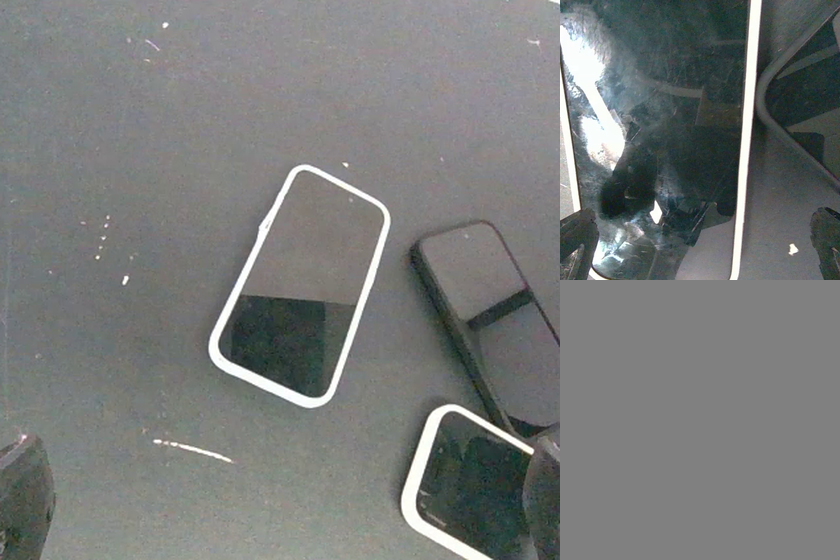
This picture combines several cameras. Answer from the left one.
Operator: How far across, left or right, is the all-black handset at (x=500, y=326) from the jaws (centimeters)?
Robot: right by 14.1
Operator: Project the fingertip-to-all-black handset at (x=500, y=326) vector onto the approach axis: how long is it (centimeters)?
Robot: 23.7
